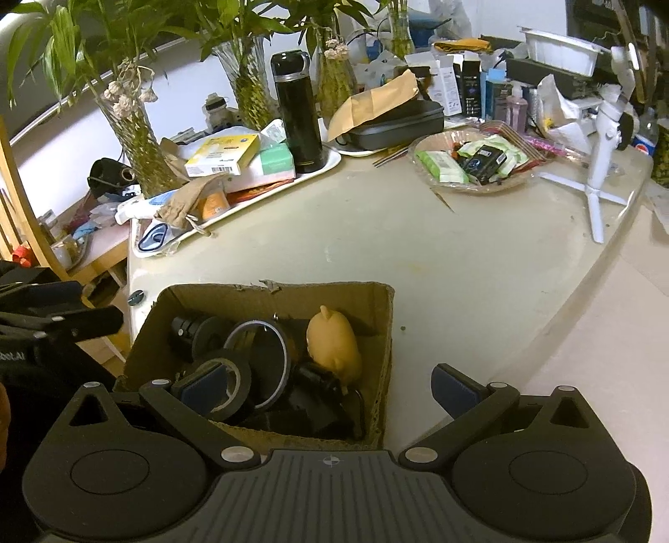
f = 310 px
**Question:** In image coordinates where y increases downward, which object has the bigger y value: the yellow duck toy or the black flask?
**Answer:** The yellow duck toy.

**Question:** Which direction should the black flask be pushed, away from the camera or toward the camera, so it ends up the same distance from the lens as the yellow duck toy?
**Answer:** Toward the camera.

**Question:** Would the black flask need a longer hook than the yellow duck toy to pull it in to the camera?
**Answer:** Yes.

